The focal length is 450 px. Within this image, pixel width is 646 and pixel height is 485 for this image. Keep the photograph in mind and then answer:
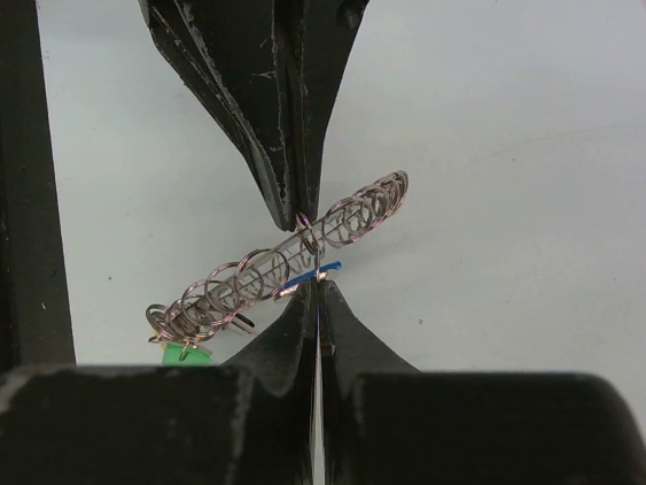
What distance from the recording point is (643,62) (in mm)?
538

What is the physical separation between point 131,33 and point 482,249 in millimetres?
349

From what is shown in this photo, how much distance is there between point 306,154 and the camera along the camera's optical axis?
0.135 metres

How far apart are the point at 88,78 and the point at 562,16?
0.520 meters

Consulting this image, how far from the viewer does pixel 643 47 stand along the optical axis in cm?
54.7

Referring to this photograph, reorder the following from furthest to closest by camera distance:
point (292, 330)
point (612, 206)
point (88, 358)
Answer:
point (612, 206) → point (88, 358) → point (292, 330)

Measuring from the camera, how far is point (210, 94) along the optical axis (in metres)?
0.152

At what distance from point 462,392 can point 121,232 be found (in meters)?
0.324

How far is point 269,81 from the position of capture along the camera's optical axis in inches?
4.39

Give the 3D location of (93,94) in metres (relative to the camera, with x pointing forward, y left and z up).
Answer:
(0.341, 0.176, 0.113)

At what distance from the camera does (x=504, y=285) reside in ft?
1.291

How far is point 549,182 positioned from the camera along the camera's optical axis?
0.443 metres

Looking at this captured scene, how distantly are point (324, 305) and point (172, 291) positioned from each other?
22.6 cm

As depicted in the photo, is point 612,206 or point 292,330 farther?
point 612,206

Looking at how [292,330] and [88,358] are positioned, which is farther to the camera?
[88,358]

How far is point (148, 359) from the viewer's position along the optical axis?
0.300m

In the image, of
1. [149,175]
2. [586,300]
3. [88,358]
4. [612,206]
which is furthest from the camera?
[612,206]

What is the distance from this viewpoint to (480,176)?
0.421 metres

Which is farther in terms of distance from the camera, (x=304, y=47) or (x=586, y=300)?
(x=586, y=300)

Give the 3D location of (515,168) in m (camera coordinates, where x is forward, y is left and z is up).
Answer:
(0.436, -0.188, 0.072)

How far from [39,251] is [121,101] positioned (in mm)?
128

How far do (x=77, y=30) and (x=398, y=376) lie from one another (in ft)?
1.366

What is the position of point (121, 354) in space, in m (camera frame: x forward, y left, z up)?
(0.296, 0.134, -0.074)
